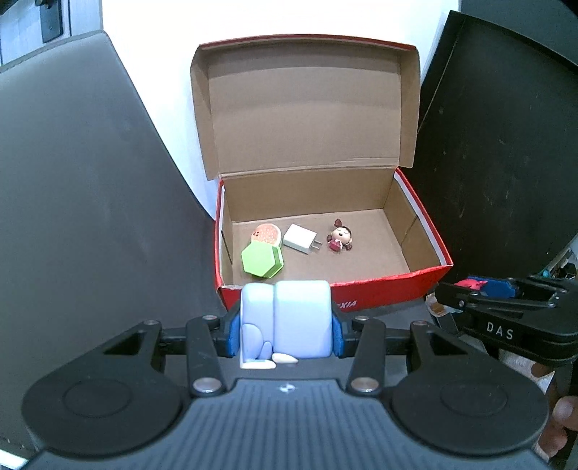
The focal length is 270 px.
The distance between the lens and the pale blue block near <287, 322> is 12.0 centimetres.
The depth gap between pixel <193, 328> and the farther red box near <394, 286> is 22.7 centimetres.
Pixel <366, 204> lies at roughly 48.9 centimetres from the camera.
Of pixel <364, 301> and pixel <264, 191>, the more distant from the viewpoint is pixel <264, 191>.
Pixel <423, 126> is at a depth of 39.4 centimetres.
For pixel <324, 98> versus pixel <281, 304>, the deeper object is pixel <324, 98>.
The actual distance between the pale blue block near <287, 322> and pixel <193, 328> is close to 4.5 centimetres.
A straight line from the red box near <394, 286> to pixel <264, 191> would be 25.6 centimetres long.
